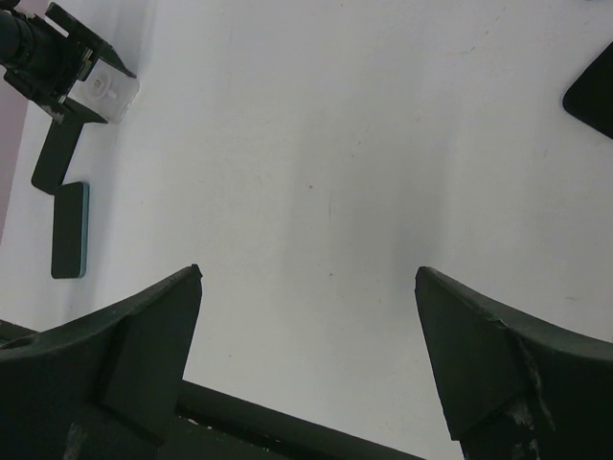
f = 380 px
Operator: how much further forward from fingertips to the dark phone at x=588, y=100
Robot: The dark phone at x=588, y=100 is 21.0 centimetres ahead.
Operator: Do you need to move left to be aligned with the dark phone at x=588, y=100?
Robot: No.
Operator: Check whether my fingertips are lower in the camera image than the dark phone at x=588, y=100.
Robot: Yes.
